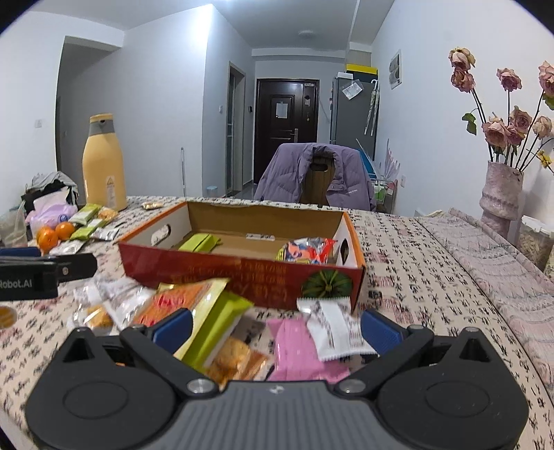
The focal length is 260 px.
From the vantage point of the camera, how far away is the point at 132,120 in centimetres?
253.8

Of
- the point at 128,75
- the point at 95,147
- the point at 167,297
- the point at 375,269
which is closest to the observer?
the point at 167,297

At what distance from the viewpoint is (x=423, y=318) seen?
29.2cm

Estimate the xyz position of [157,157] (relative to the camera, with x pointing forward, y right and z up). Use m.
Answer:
(2.705, -1.444, 1.113)

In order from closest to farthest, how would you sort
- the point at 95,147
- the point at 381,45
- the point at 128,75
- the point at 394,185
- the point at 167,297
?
the point at 167,297 < the point at 95,147 < the point at 394,185 < the point at 381,45 < the point at 128,75

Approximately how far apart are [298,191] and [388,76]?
1.90 meters

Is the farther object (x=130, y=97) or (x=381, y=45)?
(x=130, y=97)

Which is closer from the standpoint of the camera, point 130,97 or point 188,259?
point 188,259

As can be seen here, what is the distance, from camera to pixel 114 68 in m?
2.24

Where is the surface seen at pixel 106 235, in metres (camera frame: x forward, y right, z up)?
(0.478, -0.377, 0.033)

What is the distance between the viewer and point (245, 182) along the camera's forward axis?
447.6cm

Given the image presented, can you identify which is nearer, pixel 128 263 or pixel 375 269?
pixel 128 263

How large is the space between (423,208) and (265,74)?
13.417 ft

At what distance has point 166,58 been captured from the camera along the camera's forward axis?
7.155ft

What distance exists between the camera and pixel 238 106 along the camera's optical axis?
3.61 m

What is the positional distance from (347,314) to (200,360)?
14.3 cm

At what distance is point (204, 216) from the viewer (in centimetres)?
51.0

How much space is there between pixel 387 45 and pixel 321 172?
204.0 cm

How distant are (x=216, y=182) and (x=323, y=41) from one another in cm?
288.1

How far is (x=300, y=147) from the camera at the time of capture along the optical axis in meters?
1.24

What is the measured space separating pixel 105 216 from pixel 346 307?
632 mm

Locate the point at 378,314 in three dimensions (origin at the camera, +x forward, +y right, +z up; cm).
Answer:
(11.9, 5.1, -3.2)

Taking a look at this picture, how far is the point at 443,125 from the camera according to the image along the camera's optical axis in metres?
1.04
